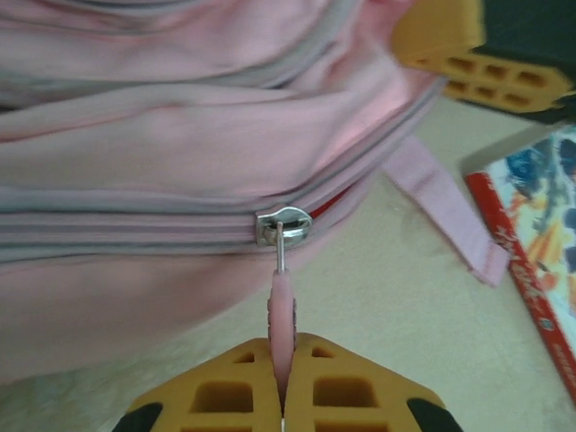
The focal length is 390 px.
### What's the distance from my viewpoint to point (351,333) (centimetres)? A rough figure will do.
The depth is 18 centimetres.

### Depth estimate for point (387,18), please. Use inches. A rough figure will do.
Close to 6 inches.

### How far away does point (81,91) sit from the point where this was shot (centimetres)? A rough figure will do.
Maybe 13 centimetres.

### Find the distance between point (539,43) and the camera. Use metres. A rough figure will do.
Maybe 0.12 metres.

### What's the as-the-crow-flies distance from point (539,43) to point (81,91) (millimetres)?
About 148 millimetres apart.

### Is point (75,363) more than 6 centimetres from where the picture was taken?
yes

